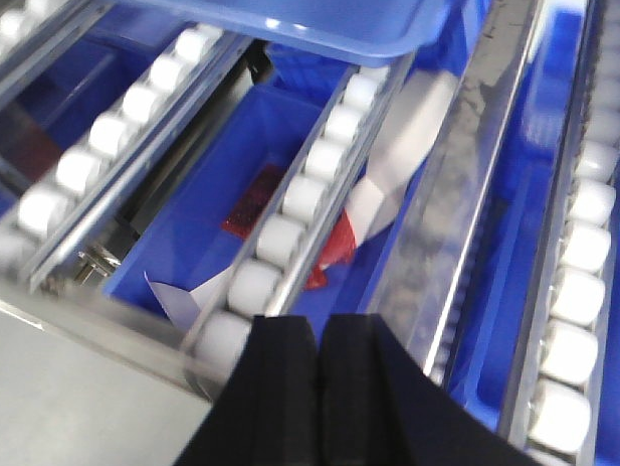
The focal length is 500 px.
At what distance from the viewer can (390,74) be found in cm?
37.3

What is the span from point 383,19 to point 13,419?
1.125 m

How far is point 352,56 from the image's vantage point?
33.1 centimetres

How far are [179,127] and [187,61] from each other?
0.055m

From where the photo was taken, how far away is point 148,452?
1.029 metres

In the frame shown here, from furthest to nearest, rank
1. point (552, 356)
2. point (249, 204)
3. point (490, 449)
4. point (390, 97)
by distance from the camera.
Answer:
point (249, 204), point (390, 97), point (552, 356), point (490, 449)

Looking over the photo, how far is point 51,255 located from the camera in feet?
1.036

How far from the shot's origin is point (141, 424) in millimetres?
1044

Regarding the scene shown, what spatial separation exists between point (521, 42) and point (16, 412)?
117.0 cm

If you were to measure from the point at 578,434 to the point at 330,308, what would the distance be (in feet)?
2.098

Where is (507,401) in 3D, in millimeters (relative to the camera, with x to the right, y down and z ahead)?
(102, 86, 261)

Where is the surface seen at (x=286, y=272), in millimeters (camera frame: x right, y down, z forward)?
(-14, 23, 295)

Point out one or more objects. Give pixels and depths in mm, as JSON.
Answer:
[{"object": "roller track", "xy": [295, 200], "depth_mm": 326}, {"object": "blue tray", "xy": [295, 13], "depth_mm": 356}]

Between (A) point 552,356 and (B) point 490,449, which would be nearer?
(B) point 490,449

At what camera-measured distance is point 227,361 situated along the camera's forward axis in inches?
11.18

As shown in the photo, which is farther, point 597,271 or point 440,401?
point 597,271

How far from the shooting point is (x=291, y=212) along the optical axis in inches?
12.59

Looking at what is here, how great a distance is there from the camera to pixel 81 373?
1.111 m
